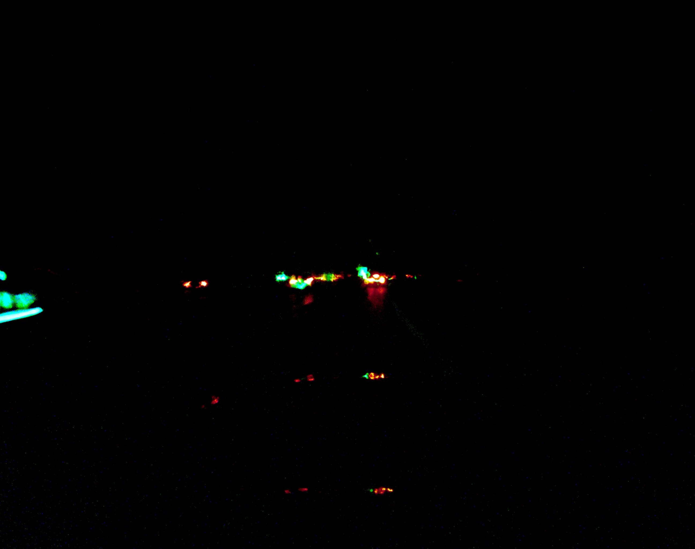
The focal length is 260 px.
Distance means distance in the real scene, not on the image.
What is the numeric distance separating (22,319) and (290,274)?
1396 cm

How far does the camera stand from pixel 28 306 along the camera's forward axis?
12.0 m

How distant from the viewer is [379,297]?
651 inches

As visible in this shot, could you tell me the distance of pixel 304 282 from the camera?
21.6 m

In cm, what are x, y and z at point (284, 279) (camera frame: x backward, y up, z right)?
(-2157, -58, -561)

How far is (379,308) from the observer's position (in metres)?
11.6

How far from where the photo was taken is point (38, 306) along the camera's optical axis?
12.6 m

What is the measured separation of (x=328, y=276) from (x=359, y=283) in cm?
1570

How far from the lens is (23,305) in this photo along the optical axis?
1197 centimetres

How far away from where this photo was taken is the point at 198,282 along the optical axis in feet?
65.8

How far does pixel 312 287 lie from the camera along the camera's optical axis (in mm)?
21748

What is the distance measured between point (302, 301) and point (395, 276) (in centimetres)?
4159

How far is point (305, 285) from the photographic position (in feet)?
70.6

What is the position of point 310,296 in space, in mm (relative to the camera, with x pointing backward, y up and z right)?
(-18533, -1629, -2962)

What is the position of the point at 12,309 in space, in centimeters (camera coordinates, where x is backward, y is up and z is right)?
(-1155, -158, -1508)
